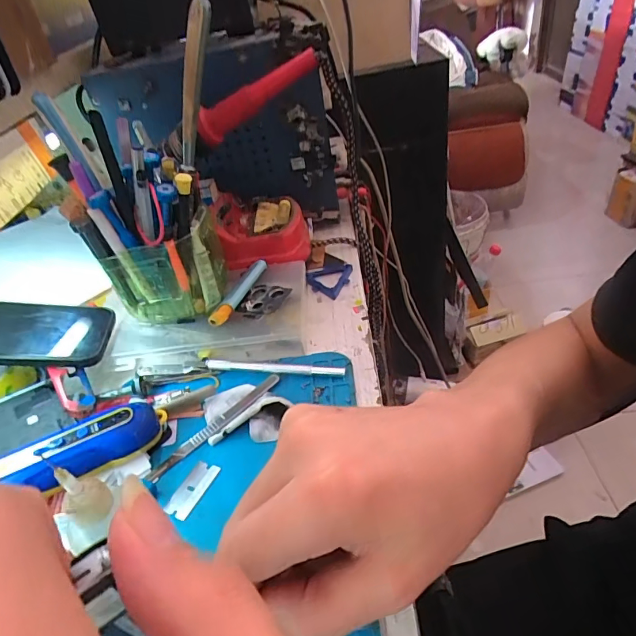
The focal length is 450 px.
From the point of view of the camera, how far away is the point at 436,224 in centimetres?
93.5

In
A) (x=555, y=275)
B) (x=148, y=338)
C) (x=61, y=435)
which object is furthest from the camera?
(x=555, y=275)

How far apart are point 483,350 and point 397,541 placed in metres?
1.338

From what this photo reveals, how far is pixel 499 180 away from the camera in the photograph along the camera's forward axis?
2.115 m

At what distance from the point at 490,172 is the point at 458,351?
1075 millimetres

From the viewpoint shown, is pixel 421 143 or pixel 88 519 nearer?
pixel 88 519

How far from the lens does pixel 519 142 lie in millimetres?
2109

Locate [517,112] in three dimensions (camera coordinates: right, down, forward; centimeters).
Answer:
(92.4, -95.1, 207.1)

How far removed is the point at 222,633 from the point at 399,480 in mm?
87

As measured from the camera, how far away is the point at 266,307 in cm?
38.2

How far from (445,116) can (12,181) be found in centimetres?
68.3

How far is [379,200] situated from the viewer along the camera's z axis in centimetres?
81.1

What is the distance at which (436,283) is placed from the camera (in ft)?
3.350

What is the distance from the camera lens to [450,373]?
52.01 inches

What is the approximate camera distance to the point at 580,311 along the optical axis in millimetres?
368

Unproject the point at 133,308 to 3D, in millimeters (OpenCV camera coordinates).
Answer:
(-158, -8, 383)

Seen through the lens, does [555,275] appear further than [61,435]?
Yes

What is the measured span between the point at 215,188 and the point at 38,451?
1.025ft

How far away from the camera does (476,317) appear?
147.2cm

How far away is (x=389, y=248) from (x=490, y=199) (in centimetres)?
152.1

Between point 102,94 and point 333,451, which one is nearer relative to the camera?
point 333,451

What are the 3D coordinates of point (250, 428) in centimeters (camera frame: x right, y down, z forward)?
(-4.7, 7.8, 31.5)

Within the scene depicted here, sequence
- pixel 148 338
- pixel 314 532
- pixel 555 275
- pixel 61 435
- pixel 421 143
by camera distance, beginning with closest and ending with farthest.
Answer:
pixel 314 532, pixel 61 435, pixel 148 338, pixel 421 143, pixel 555 275
